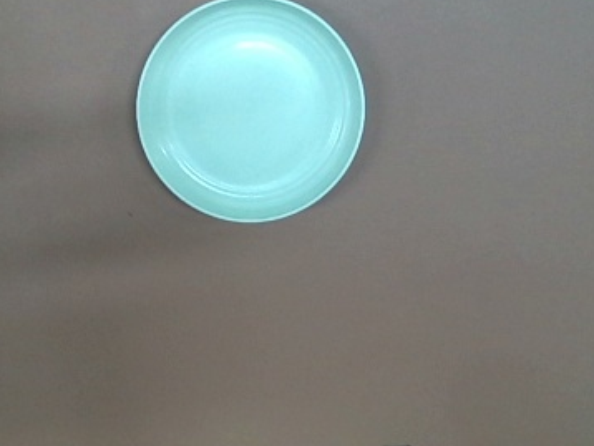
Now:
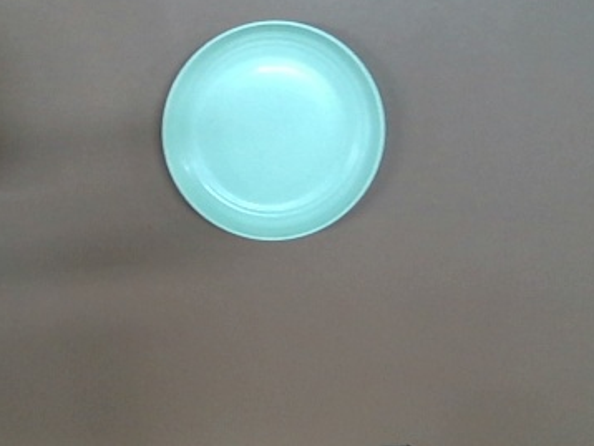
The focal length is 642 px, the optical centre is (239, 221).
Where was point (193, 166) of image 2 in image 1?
[170, 150]
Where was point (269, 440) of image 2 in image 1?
[264, 423]
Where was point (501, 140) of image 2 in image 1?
[487, 108]
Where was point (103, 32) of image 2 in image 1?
[70, 15]
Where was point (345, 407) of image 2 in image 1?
[339, 387]
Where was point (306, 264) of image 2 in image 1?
[292, 245]
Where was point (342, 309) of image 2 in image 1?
[331, 289]
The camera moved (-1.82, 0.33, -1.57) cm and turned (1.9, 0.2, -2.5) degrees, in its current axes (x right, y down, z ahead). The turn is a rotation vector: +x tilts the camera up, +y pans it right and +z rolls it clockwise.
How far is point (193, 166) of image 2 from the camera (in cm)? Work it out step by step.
In image 1: (170, 150)
Lens distortion: small
Corrected for the turn = (170, 150) rotated by (-1.9, -0.2, 2.5) degrees = (171, 168)
Disparity in x = 171 − 193 = -22 px
Pixels from centre = 171 − 239 = -68 px
Depth = (focal length × move right − pixels from centre × move ahead) ÷ disparity = (642 × (-1.82) − (-68) × (-1.57)) ÷ (-22) = (-1168.44 − 106.76) ÷ (-22) = -1275.2 ÷ (-22) = 58.0 cm
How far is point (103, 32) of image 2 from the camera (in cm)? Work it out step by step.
In image 1: (70, 15)
Lens distortion: small
Corrected for the turn = (70, 15) rotated by (-1.9, -0.2, 2.5) degrees = (78, 31)
Disparity in x = 78 − 103 = -25 px
Pixels from centre = 78 − 239 = -161 px
Depth = (focal length × move right − pixels from centre × move ahead) ÷ disparity = (642 × (-1.82) − (-161) × (-1.57)) ÷ (-25) = (-1168.44 − 252.77) ÷ (-25) = -1421.21 ÷ (-25) = 56.8 cm
